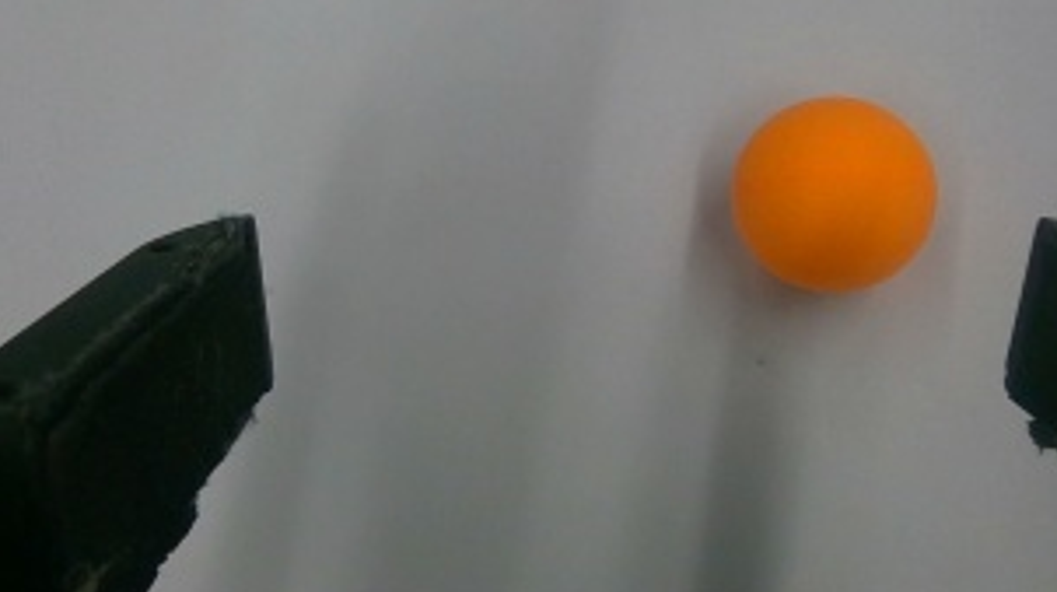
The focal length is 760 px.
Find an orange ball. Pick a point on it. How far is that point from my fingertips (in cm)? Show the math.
Where the fingertips would meet: at (635, 243), depth ≈ 11.4 cm
Orange ball: at (834, 194), depth ≈ 14.4 cm
Forward = object depth − fingertip depth = 14.4 − 11.4 = 3.0 cm
Right of the fingertips ≈ 4.0 cm
Down from the fingertips ≈ -0.7 cm
Distance = √(forward² + right² + down²) = √(3.0² + 4.0² + (-0.7)²) = 5.0 cm
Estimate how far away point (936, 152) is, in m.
0.17
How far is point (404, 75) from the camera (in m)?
0.21
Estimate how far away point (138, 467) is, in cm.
6.2
